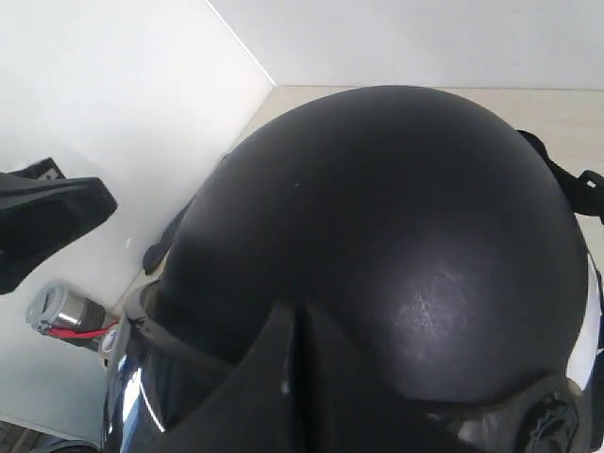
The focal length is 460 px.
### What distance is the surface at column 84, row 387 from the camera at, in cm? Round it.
93 cm or so.

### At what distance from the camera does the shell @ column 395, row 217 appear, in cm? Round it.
I'd say 15 cm.

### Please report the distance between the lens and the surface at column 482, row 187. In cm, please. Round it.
16 cm.

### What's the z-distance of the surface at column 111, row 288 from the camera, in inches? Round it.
Somewhere near 37 in.

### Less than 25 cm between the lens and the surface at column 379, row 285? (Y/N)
Y

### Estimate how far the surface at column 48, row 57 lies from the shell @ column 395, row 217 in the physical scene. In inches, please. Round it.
Somewhere around 32 in.

